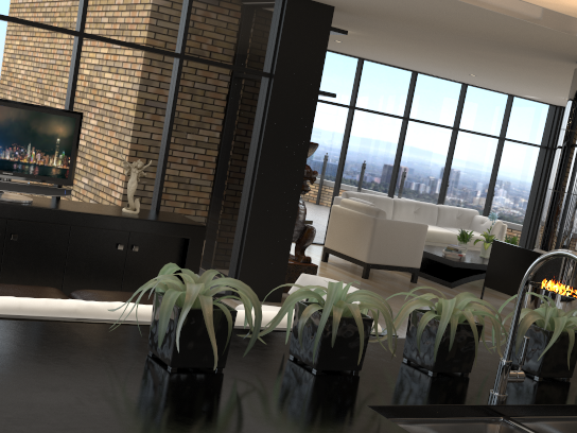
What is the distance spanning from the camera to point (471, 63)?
11201 millimetres

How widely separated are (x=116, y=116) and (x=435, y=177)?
305 inches

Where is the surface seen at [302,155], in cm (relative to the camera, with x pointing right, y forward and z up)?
(13, 859, 55)

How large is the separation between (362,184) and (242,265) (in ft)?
18.8

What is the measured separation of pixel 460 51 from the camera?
10.2m

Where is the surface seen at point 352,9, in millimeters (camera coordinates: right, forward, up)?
(572, 8417, 1831)

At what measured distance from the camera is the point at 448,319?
2.43m

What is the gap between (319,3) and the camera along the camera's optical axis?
27.6ft

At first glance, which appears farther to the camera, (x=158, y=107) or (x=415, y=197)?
(x=415, y=197)

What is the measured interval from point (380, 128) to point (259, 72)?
19.2ft

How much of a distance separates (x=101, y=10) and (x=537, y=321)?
5630mm

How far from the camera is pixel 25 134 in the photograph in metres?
6.96

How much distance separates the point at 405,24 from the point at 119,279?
11.9ft

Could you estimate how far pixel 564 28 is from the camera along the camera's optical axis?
2611 millimetres

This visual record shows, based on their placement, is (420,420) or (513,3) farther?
(513,3)

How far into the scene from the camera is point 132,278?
24.0 feet

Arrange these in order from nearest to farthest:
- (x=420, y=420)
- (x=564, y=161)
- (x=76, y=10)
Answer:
(x=420, y=420) < (x=76, y=10) < (x=564, y=161)

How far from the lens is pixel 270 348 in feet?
8.12

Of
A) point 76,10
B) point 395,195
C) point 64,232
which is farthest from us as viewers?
point 395,195

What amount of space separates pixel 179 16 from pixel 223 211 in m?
1.72

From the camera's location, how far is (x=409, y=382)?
238 cm

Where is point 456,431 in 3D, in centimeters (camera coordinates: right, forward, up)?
(41, 225, -53)

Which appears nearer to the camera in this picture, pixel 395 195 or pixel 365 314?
pixel 365 314
